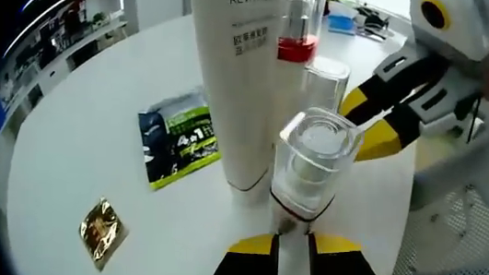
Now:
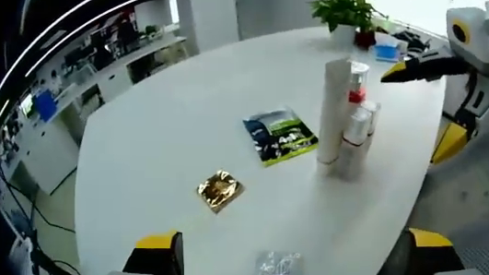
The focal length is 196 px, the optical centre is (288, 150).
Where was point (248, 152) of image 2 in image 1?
[136, 166]
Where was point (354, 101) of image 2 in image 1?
[290, 60]
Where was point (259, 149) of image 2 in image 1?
[149, 161]
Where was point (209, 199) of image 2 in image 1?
[91, 248]
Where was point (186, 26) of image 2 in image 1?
[130, 10]
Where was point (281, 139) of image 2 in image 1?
[181, 140]
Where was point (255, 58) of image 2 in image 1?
[183, 34]
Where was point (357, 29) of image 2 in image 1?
hidden
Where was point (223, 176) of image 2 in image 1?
[104, 209]
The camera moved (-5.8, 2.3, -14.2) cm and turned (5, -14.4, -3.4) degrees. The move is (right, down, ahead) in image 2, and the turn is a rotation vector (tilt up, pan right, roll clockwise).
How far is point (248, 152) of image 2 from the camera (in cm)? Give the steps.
In image 1: (136, 166)
Lens distortion: too large to triangulate
Depth ≈ 36.0 cm
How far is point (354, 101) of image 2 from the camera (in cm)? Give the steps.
In image 1: (290, 60)
Lens distortion: too large to triangulate
Depth ≈ 25.5 cm
